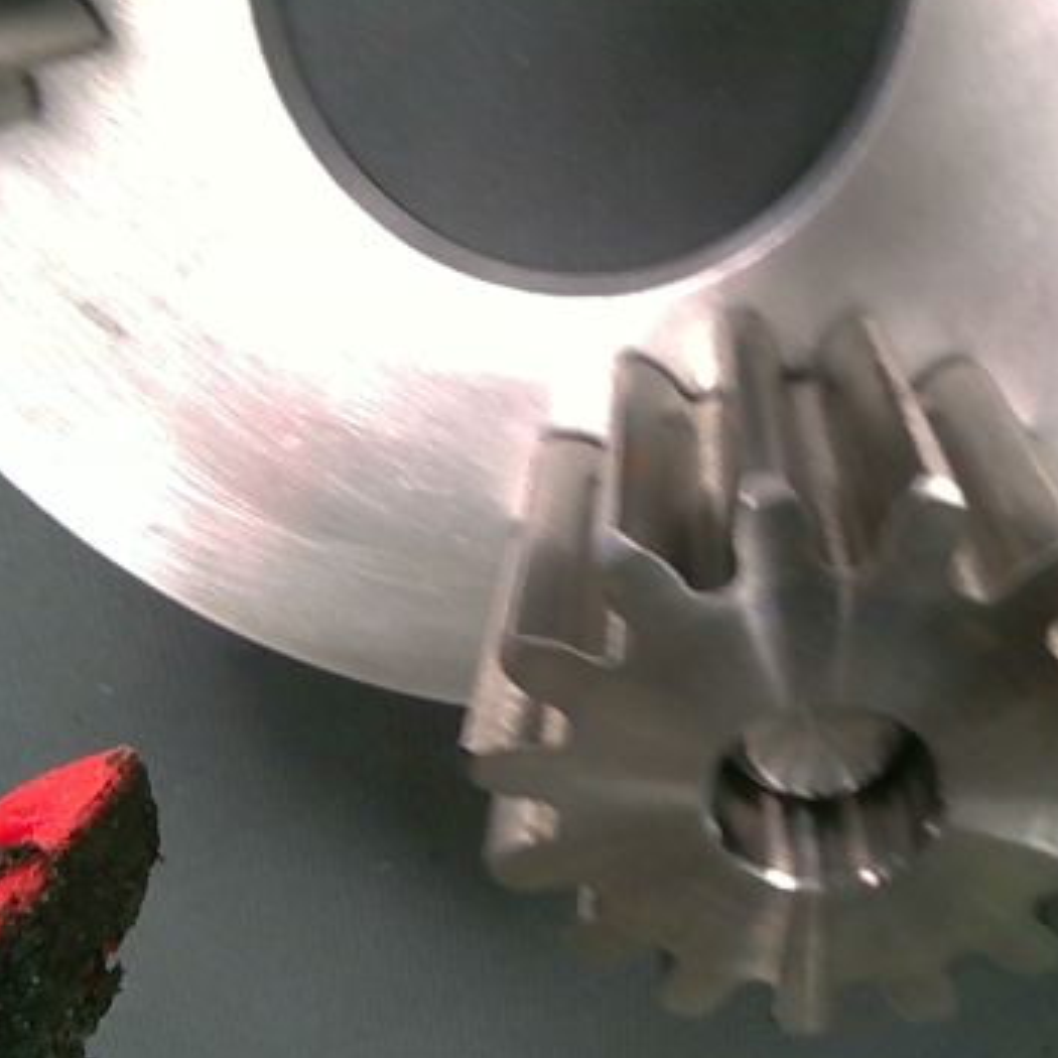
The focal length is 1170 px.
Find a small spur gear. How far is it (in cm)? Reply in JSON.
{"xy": [820, 708], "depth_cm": 8.2}
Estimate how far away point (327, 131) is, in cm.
9.7
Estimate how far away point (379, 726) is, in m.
0.125
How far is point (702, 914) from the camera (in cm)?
8.7
